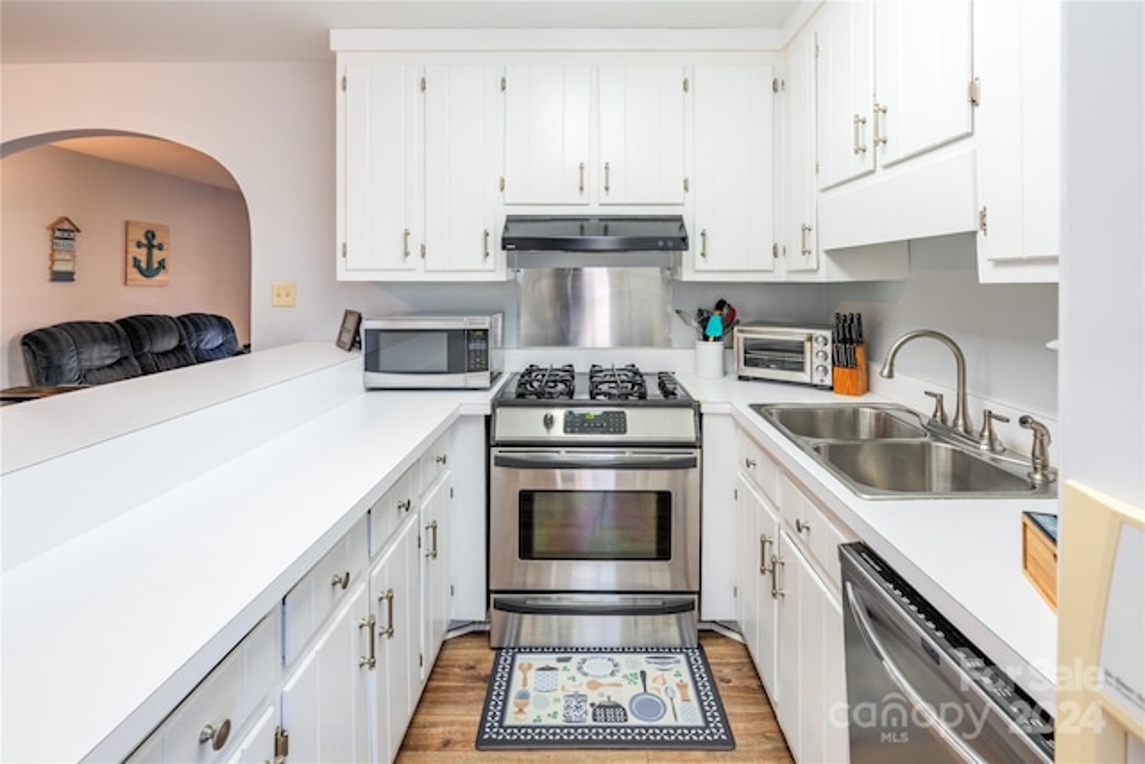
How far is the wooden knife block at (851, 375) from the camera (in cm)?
249.0
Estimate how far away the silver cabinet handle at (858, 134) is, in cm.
195.6
